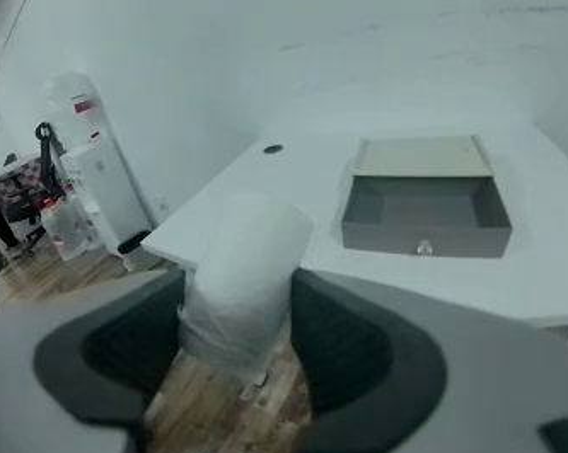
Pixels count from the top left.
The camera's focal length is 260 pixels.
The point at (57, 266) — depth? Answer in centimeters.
168.3

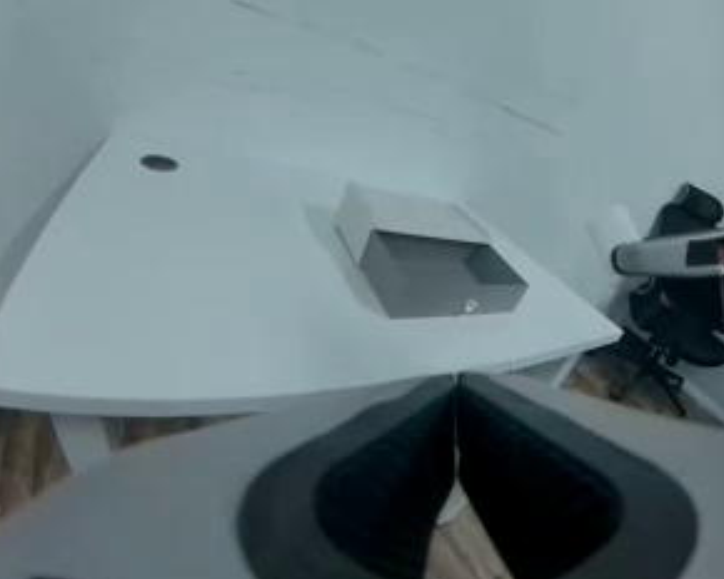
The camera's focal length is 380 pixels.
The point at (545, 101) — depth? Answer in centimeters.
91.5

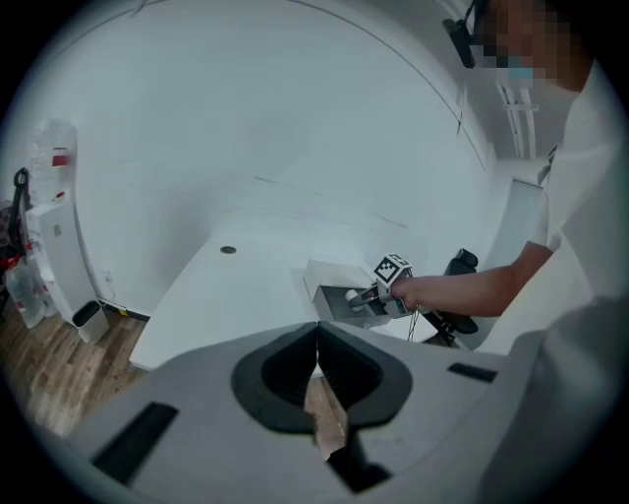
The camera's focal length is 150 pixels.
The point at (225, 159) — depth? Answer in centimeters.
50.9

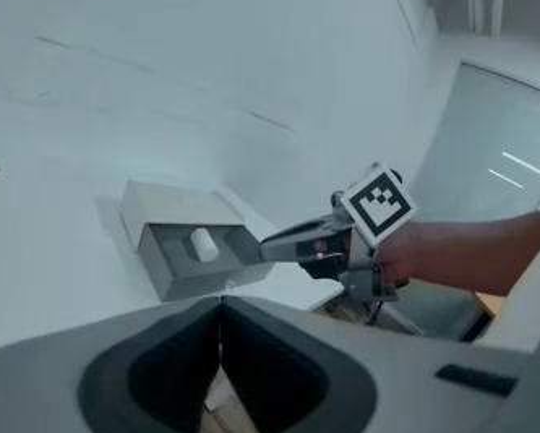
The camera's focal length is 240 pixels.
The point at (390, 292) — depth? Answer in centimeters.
30.8

